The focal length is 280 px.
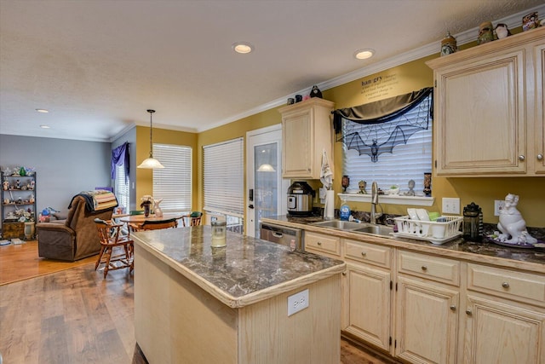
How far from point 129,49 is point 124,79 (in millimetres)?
844

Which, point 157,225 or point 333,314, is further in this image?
point 157,225

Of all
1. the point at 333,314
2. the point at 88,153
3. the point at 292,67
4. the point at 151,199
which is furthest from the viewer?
the point at 88,153

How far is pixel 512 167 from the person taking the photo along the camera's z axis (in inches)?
68.5

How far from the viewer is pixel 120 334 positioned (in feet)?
8.18

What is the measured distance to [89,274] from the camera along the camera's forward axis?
159 inches

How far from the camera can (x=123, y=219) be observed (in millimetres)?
4109

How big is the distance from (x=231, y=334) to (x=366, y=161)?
2.31 m

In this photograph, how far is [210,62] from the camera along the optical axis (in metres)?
2.70

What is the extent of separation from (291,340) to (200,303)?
1.44 ft

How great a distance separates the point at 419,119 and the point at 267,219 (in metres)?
1.79

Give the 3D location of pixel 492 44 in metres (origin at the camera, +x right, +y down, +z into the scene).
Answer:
(1.40, -0.87, 1.77)

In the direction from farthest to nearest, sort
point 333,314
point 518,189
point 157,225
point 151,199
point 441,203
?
point 151,199, point 157,225, point 441,203, point 518,189, point 333,314

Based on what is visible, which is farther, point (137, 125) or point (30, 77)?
point (137, 125)

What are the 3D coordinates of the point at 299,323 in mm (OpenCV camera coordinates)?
(117, 616, 1213)

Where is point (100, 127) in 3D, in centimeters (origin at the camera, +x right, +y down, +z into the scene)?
(-368, -117, 597)

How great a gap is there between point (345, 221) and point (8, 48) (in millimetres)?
3435

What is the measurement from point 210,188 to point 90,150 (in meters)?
4.15

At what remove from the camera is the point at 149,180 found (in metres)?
5.50

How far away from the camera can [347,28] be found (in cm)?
211

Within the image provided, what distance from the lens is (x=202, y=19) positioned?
198 centimetres

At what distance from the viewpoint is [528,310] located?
4.80 feet

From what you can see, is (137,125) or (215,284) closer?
(215,284)
